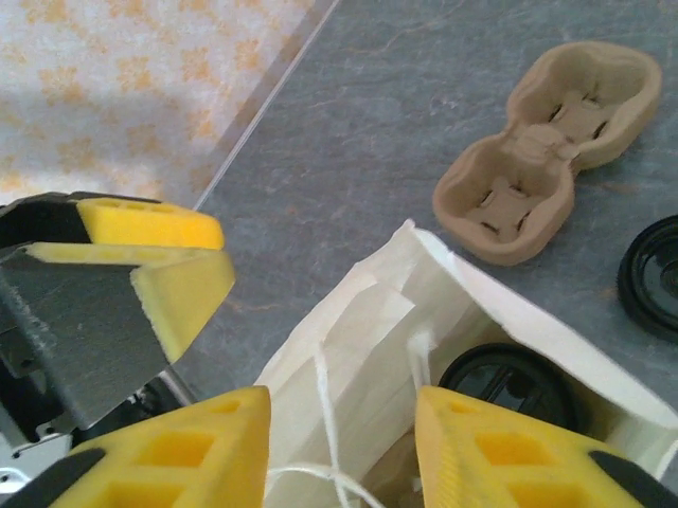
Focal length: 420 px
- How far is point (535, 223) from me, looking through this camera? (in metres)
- 0.336 m.
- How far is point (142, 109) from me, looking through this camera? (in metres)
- 0.616 m.
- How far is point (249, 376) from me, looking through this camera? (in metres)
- 0.505 m.
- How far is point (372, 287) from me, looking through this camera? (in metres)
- 0.184 m.
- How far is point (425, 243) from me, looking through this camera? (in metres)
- 0.168 m.
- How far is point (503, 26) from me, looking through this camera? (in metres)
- 0.504 m.
